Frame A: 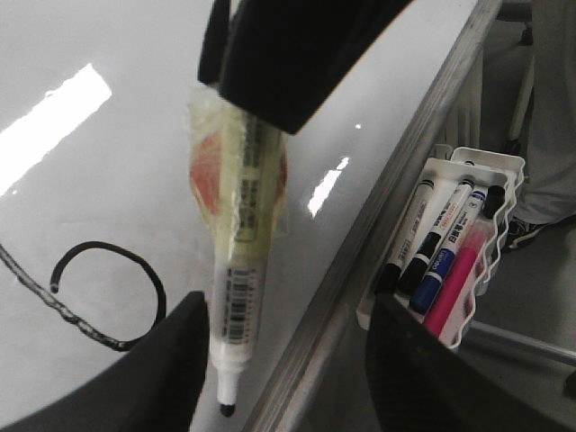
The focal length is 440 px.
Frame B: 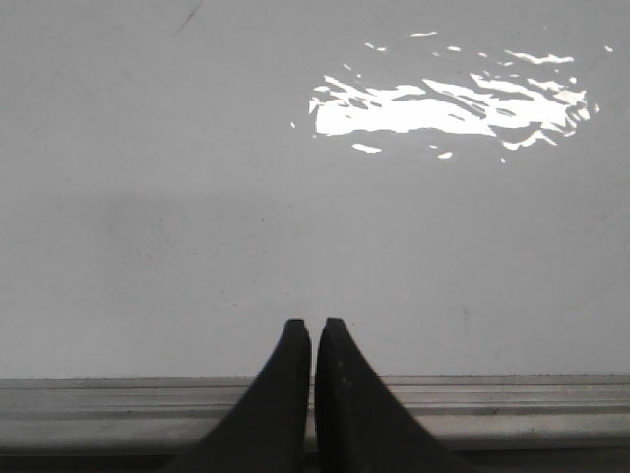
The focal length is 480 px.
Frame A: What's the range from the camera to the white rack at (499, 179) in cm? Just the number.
44.7
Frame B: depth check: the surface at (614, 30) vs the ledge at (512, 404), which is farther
surface at (614, 30)
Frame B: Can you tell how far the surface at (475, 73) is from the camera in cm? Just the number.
17.8
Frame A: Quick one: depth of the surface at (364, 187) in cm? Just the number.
24.5
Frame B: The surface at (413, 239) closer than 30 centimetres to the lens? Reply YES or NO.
YES
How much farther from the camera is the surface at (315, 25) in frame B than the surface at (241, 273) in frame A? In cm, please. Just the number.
4.9
